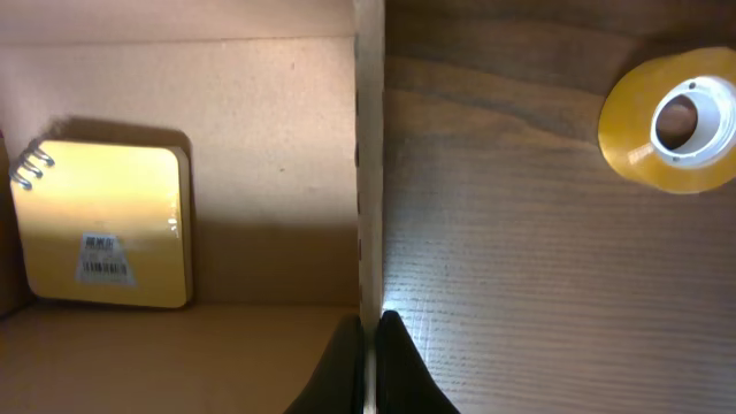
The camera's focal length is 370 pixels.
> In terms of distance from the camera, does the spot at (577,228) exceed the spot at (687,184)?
yes
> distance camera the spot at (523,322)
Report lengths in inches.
7.4 in
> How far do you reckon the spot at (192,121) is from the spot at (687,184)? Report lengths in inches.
8.3 in
